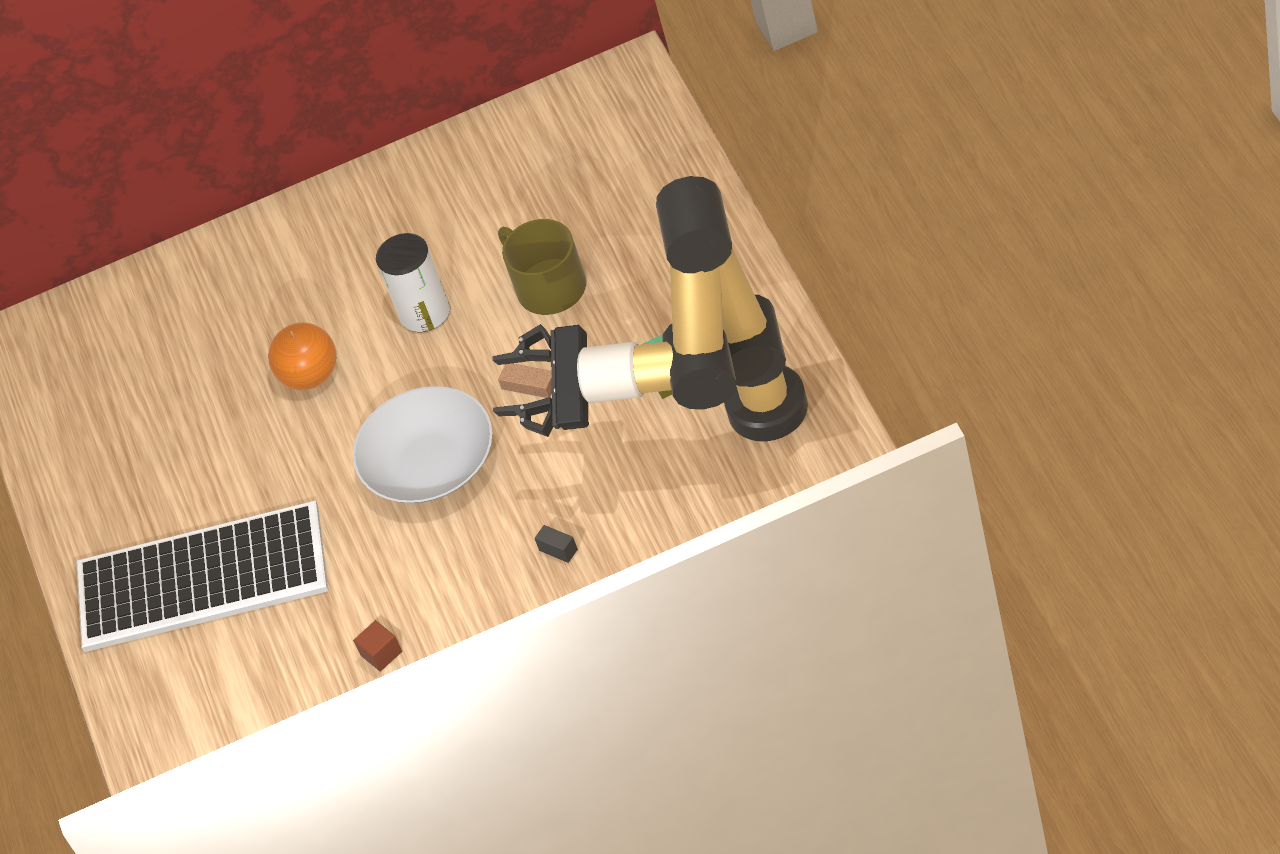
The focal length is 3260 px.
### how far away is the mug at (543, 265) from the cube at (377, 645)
59 centimetres

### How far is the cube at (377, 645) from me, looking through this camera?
375 centimetres

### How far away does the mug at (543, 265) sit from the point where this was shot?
409 centimetres

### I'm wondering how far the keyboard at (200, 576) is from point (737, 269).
76 centimetres

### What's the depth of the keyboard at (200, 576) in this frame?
388 centimetres

